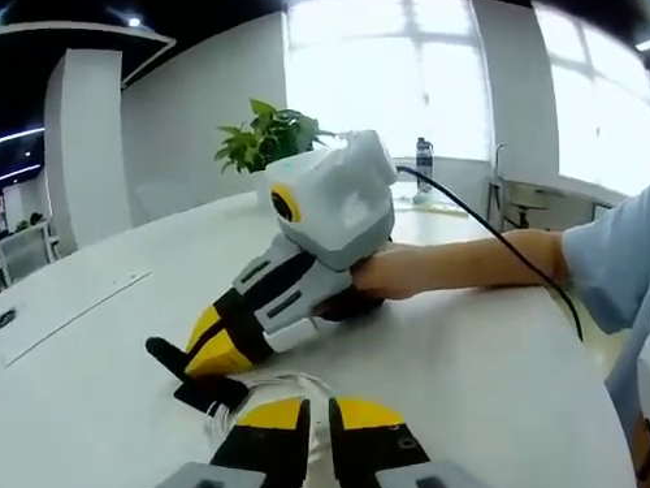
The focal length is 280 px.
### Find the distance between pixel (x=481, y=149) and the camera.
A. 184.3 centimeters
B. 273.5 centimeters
A.

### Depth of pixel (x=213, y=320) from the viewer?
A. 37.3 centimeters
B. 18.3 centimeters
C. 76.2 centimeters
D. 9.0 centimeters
B.

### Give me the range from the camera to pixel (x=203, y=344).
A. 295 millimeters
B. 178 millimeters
B.

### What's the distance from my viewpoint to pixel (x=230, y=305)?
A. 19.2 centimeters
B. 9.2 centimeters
A.

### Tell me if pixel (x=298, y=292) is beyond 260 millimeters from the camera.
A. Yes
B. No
B.

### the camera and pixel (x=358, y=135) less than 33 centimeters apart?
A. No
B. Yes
B.

